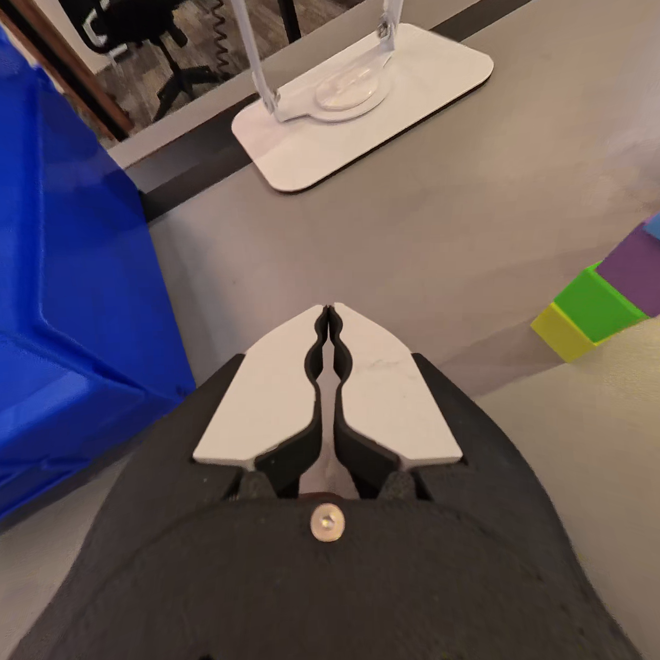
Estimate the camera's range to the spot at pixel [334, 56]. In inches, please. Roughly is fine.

12 inches

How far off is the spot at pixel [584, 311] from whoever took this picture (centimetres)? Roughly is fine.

12 centimetres

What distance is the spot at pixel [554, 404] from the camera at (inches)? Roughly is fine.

5 inches

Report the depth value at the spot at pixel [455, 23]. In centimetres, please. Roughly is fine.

29 centimetres

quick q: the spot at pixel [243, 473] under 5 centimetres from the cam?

No

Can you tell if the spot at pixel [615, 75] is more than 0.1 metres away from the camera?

Yes

